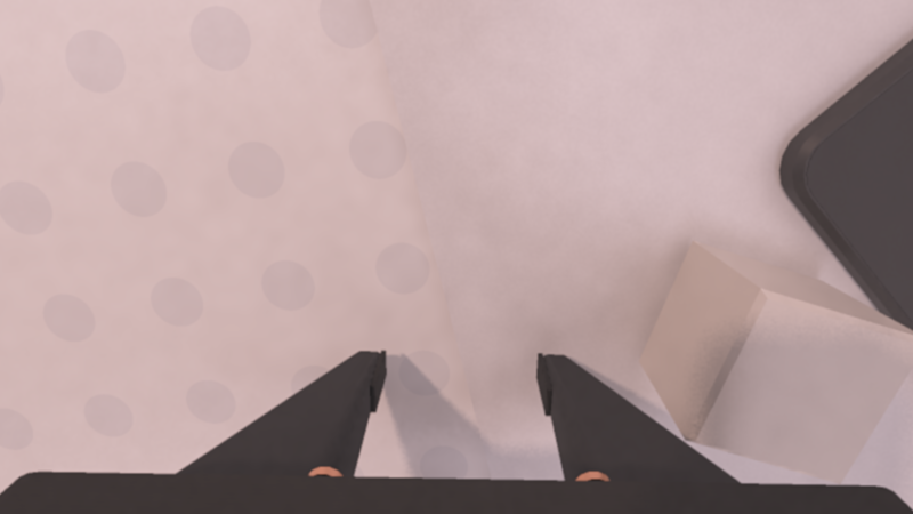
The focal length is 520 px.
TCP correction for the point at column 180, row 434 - left 7.7 cm; down 2.6 cm
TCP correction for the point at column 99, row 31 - left 7.9 cm; up 7.7 cm
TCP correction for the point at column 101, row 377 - left 9.6 cm; down 0.9 cm
